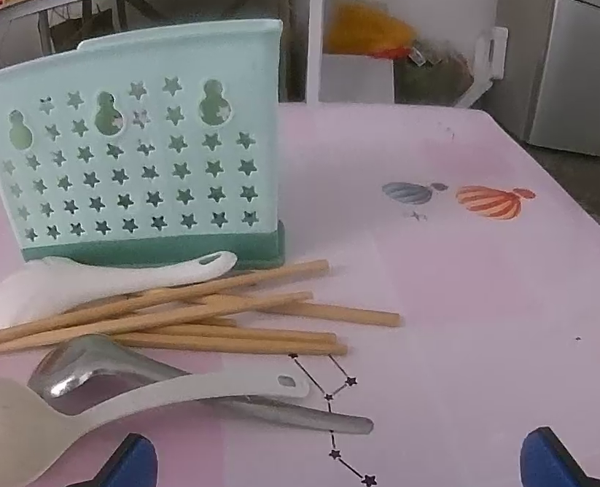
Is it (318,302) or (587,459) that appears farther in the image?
(318,302)

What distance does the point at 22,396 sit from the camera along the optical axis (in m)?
0.167

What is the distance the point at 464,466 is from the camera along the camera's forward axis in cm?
17.2

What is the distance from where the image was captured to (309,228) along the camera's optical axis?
1.110ft

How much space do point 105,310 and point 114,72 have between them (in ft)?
0.439

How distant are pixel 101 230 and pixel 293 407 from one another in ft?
0.555

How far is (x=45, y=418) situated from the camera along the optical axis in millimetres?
167

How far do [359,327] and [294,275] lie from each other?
5.9 cm

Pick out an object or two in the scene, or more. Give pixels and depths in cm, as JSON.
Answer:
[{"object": "white spoon", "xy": [49, 288], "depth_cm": 24.9}, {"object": "steel spoon", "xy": [100, 372], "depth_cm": 19.6}, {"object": "mint holder", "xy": [143, 168], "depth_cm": 25.5}]

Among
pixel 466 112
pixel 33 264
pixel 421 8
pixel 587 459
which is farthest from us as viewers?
pixel 421 8

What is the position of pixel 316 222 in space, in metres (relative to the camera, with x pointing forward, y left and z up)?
(0.345, -0.013, 0.016)

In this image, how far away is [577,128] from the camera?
181.1cm

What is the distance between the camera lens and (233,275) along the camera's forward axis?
11.30 inches

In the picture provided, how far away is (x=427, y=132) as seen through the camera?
21.09 inches

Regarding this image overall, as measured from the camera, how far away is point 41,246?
10.55 inches

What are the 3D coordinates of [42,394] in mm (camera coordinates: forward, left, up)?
(183, 126, -67)

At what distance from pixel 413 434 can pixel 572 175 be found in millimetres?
1916

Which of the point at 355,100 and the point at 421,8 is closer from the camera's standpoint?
the point at 355,100
